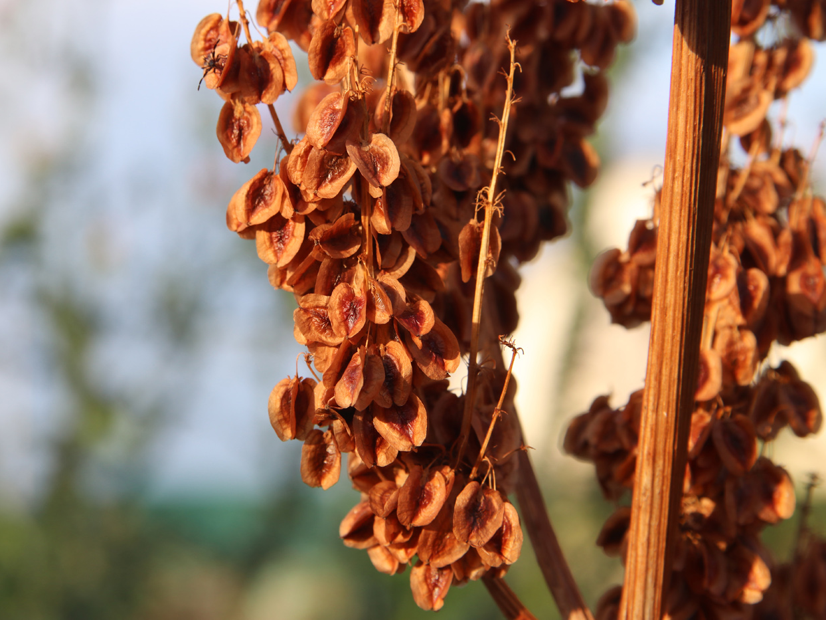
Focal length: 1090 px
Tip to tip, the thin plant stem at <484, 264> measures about 3.6 centimetres.
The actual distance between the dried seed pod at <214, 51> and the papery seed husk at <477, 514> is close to 4.5 centimetres.
